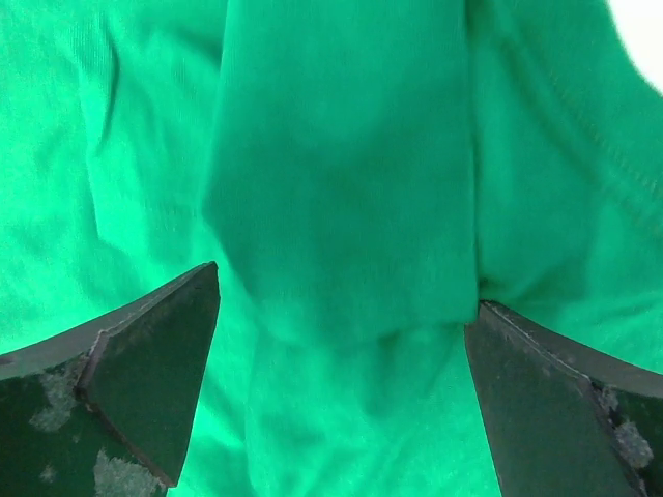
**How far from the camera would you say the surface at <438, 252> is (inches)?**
5.6 in

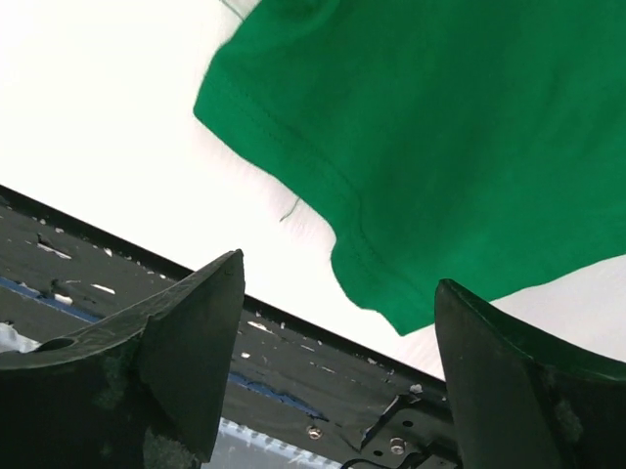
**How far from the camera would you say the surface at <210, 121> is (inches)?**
6.7 in

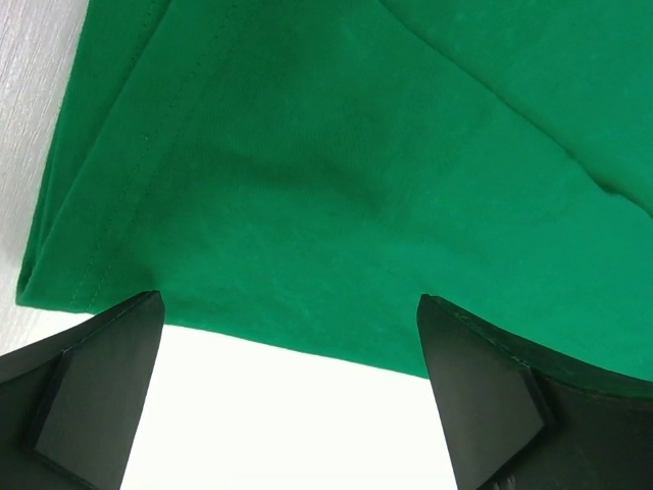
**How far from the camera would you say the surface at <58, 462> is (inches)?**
3.2 in

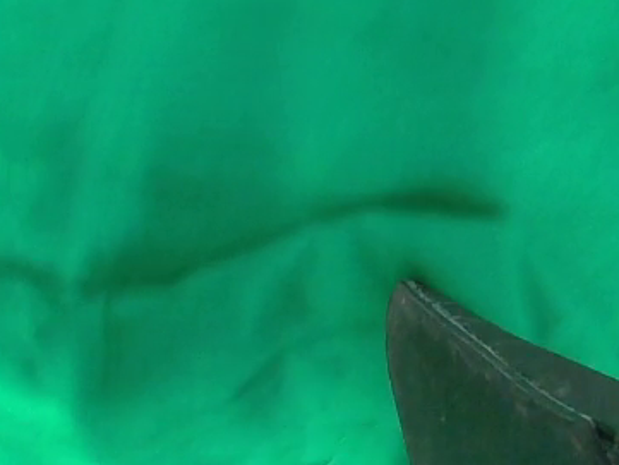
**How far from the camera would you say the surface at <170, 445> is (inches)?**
7.1 in

